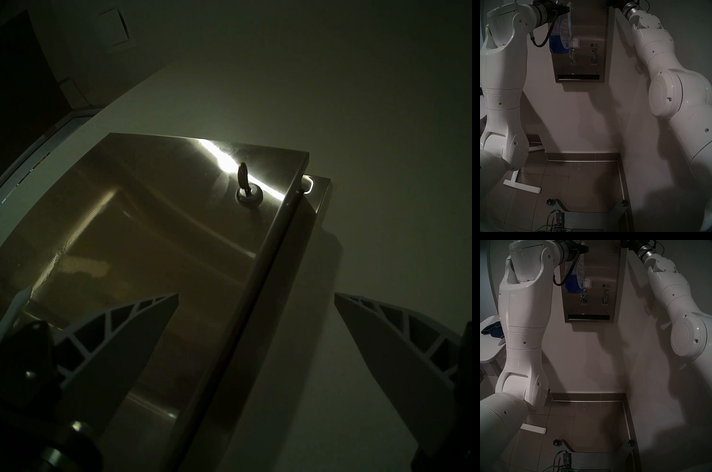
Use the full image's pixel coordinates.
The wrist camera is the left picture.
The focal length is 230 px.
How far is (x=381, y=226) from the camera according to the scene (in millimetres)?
216

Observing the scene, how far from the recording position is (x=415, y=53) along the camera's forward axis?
1.531 feet

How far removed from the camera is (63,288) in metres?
0.183

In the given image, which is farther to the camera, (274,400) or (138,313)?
(274,400)

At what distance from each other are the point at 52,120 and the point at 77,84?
0.342 meters

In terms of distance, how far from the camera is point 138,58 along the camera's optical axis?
1359 mm

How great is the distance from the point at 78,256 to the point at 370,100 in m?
0.482

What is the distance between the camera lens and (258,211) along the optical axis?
0.186m

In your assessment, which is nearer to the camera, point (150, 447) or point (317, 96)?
point (150, 447)

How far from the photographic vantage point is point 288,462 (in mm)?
129

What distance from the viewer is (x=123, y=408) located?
0.122 meters

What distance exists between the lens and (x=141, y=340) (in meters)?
0.083

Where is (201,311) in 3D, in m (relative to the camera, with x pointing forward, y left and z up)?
(0.148, 0.023, -0.048)

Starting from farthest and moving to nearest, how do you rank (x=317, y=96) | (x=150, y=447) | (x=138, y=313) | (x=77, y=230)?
(x=317, y=96) → (x=77, y=230) → (x=150, y=447) → (x=138, y=313)

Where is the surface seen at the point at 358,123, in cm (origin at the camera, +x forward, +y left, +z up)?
(32.5, -18.7, 17.6)

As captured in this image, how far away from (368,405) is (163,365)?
0.142 m

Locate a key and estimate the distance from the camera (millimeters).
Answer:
(242, 176), 181 millimeters

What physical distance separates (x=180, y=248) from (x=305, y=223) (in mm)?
130
